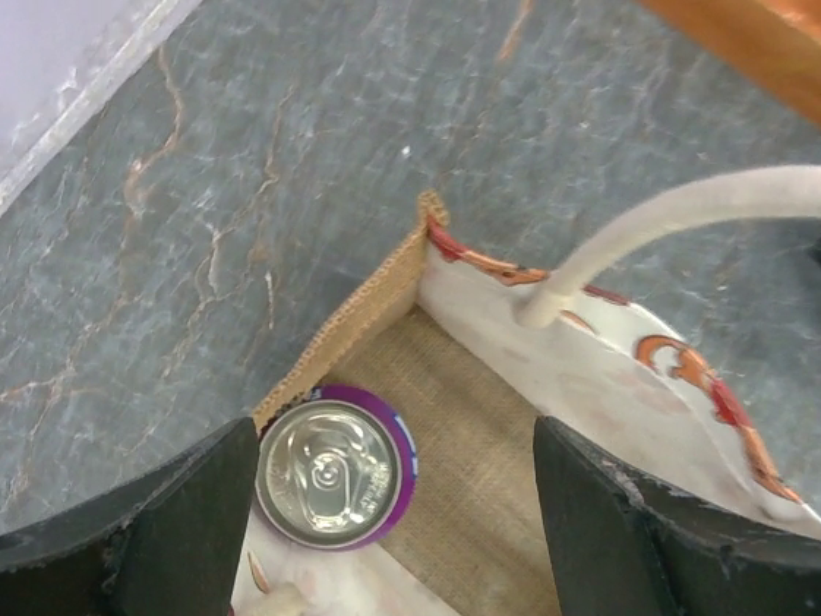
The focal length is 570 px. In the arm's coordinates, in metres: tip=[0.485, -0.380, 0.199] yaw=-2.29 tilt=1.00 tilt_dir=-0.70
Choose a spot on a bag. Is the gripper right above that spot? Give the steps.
Bag: pixel (466, 387)
Where the gripper would land: (401, 423)
Error right in the picture ≈ 0.032 m
Error up in the picture ≈ 0.019 m
Picture right, in the arm's axes = (cos(yaw), sin(yaw)) = (cos(-2.29), sin(-2.29)) = (-0.659, -0.752)
Picture up, in the arm's axes = (-sin(yaw), cos(yaw)) = (0.752, -0.659)
Move = error right · picture right + error up · picture up = 0.032 · (-0.659, -0.752) + 0.019 · (0.752, -0.659) = (-0.007, -0.037) m
Goal = tip + move = (0.485, -0.380) + (-0.007, -0.037) = (0.478, -0.417) m
Distance to move = √((-0.007)² + (-0.037)²) = 0.038 m
Lined up (within 0.02 m)? 0.038 ≥ 0.02, so no
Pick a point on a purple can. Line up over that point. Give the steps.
Purple can: pixel (338, 460)
Where the gripper would land: (401, 423)
Error right in the picture ≈ -0.023 m
Error up in the picture ≈ -0.013 m
Picture right, in the arm's axes = (cos(yaw), sin(yaw)) = (cos(-2.29), sin(-2.29)) = (-0.659, -0.752)
Picture up, in the arm's axes = (-sin(yaw), cos(yaw)) = (0.752, -0.659)
Move = error right · picture right + error up · picture up = -0.023 · (-0.659, -0.752) + (-0.013) · (0.752, -0.659) = (0.005, 0.026) m
Goal = tip + move = (0.485, -0.380) + (0.005, 0.026) = (0.490, -0.354) m
Distance to move = √(0.005² + 0.026²) = 0.026 m
Lined up to begin with (within 0.02 m)? 0.026 ≥ 0.02, so no
